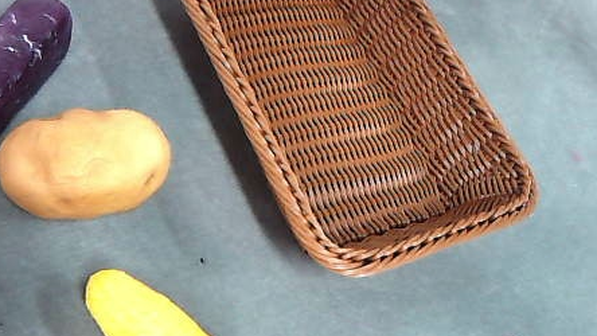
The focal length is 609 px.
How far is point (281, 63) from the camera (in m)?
0.48
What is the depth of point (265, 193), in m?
0.43
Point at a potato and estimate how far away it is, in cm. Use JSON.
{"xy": [84, 161], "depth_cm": 33.0}
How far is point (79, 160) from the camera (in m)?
0.33
